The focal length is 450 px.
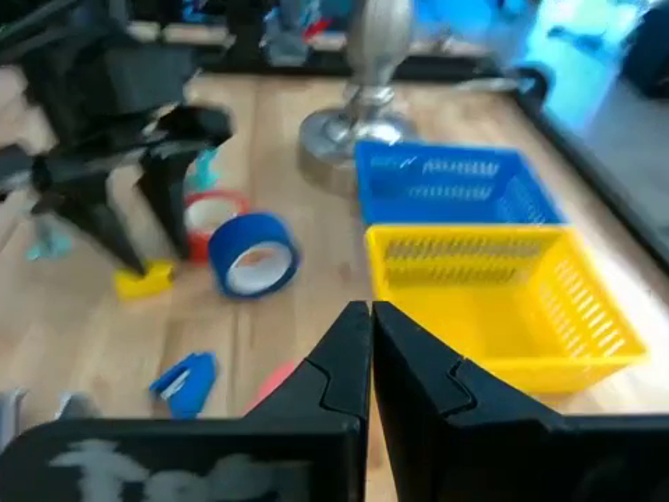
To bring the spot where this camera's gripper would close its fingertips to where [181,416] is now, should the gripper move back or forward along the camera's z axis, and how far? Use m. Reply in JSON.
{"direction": "forward", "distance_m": 0.141}

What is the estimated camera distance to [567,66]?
11.033 feet

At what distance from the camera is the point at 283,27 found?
616 mm

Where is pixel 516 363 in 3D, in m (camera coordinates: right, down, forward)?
(0.096, 0.059, 0.239)

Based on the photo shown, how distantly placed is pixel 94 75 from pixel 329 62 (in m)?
0.43

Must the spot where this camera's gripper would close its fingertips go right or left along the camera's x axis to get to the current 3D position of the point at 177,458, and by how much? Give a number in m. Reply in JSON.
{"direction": "left", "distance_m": 0.023}

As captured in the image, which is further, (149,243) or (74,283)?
(149,243)

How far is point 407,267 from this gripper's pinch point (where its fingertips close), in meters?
0.23

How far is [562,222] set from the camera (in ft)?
1.11

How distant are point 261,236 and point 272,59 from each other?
401 millimetres

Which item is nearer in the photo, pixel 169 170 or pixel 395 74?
pixel 169 170

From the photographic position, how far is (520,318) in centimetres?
33.7

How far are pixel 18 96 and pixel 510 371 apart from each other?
0.58 meters

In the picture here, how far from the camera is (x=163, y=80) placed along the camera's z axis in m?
0.27

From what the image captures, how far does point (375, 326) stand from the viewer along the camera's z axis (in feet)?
0.32

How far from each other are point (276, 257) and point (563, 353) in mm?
210

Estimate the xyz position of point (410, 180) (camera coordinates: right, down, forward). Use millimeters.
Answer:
(71, -65, 422)

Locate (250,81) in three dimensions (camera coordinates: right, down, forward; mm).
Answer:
(-112, -225, 604)

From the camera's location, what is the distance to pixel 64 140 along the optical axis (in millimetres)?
279

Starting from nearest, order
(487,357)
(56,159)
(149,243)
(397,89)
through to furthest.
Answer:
1. (56,159)
2. (487,357)
3. (149,243)
4. (397,89)

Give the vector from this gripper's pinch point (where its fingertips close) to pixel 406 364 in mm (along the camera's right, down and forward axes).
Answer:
(2, 2, -30)

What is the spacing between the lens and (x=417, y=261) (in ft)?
1.07

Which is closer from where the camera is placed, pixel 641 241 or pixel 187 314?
pixel 187 314

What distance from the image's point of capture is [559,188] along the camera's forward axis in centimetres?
48.0

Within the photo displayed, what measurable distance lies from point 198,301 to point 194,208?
8.3cm

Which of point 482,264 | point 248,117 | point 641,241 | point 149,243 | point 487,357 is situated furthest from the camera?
point 248,117

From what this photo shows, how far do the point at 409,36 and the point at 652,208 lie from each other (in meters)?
2.22
